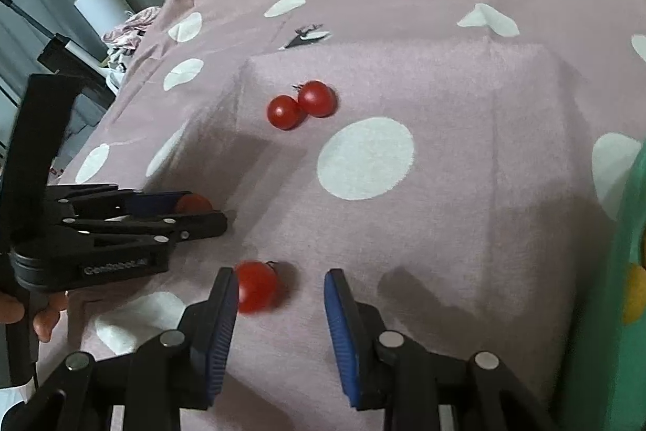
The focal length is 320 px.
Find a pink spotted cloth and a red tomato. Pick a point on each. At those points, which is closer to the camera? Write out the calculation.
Pink spotted cloth: at (490, 13), depth: about 21.6 cm
Red tomato: at (257, 279), depth: about 16.2 cm
Comparison: 16.2 < 21.6
Answer: red tomato
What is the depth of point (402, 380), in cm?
6.1
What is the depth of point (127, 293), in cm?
21.8
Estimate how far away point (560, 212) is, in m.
0.10
